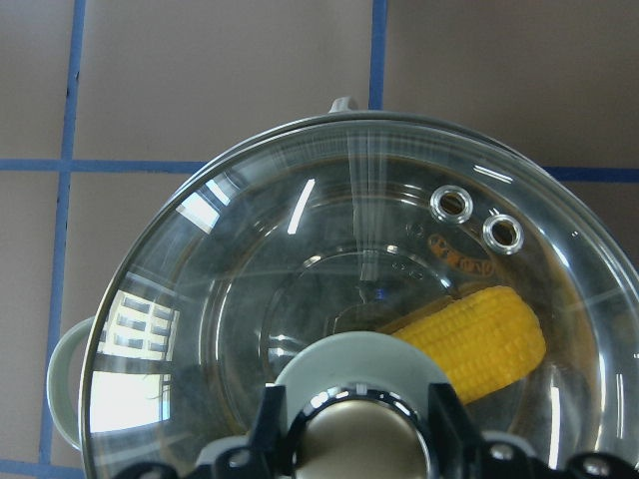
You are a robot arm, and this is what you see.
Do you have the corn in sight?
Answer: yes
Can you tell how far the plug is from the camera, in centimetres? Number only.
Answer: not in the image
